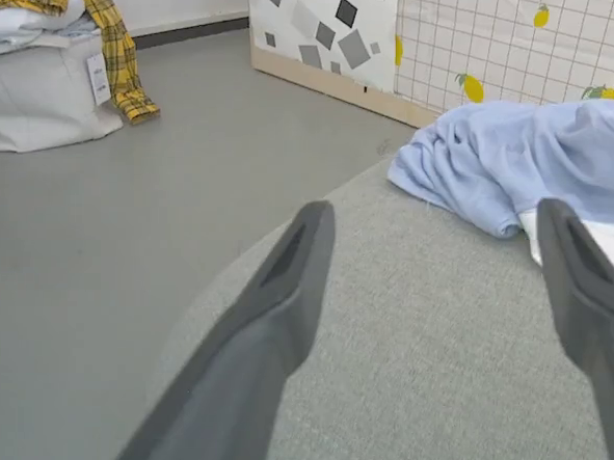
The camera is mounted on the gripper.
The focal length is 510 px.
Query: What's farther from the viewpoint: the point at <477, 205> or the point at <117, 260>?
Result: point at <117, 260>
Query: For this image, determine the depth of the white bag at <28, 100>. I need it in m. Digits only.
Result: 1.245
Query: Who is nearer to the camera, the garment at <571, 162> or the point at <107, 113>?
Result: garment at <571, 162>
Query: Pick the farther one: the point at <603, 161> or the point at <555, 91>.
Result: point at <555, 91>
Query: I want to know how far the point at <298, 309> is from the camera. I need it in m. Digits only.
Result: 0.086
